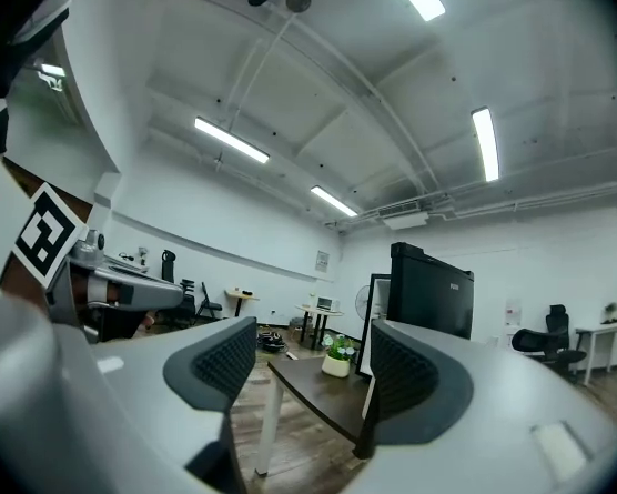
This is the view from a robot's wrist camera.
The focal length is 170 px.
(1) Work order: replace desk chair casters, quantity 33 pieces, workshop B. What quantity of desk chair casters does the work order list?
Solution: The work order lists 33 pieces.
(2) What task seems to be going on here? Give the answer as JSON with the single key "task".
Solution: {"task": "moving an open gripper near a table that holds a small potted plant"}
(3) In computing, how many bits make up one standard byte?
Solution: Eight bits
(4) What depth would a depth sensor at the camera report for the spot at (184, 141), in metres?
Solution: The camera's distance to the spot at (184, 141) comes out to 2.45 m.
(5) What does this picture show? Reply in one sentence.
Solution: It is a wide-angle view past two gripper jaws with dark textured pads into a white-walled room with tables, office chairs, a small potted plant and long ceiling lights.
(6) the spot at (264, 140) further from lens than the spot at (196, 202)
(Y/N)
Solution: N.
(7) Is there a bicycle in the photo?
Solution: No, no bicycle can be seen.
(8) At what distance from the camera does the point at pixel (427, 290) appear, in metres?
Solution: From the look of it, the point at pixel (427, 290) is 0.28 m from the camera.
